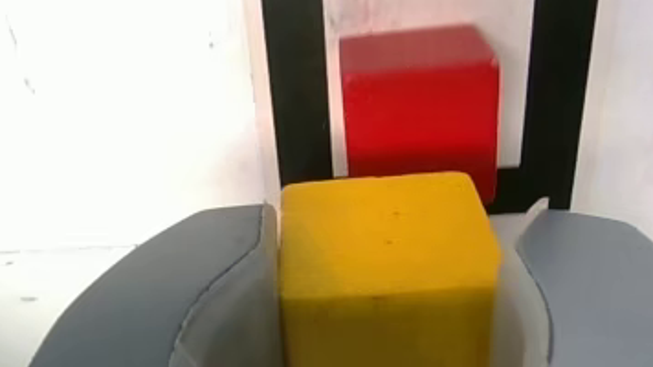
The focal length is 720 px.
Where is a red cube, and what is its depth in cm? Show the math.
Position in the image: (420, 90)
Edge pixels: (345, 114), (498, 114)
Size in pixels = 498 - 345 = 153 px
Physical size ≈ 4.1 cm
Depth = focal length * physical size / size in pixels = 720 * 4.1 / 153 = 19.3 cm
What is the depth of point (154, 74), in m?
0.23
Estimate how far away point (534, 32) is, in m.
0.21
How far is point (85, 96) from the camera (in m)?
0.23
